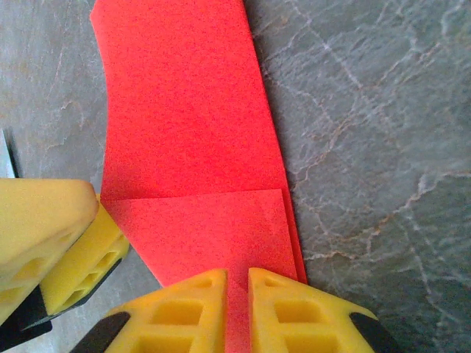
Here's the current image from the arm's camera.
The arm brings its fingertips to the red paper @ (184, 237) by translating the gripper 2.1 centimeters to the left, 0.5 centimeters up and 1.7 centimeters forward.
